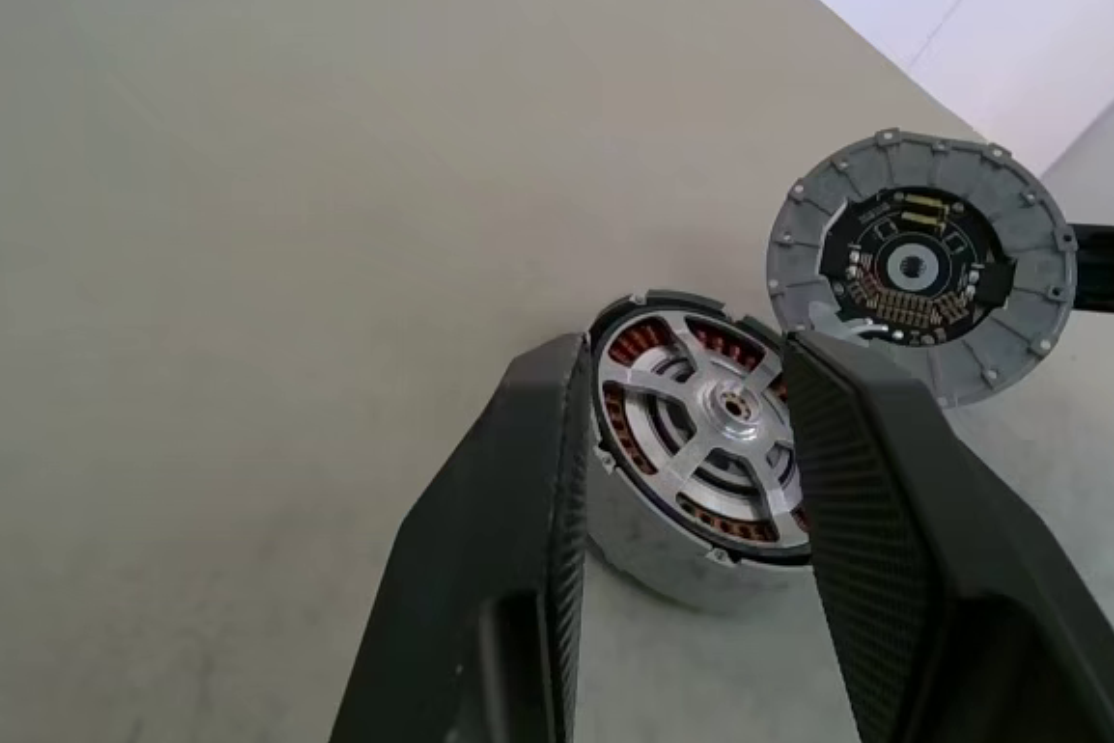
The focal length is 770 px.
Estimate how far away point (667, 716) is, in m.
0.176
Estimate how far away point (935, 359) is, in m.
0.211
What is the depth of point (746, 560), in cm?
18.0
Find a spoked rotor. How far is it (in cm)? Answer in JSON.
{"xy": [709, 425], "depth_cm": 20.1}
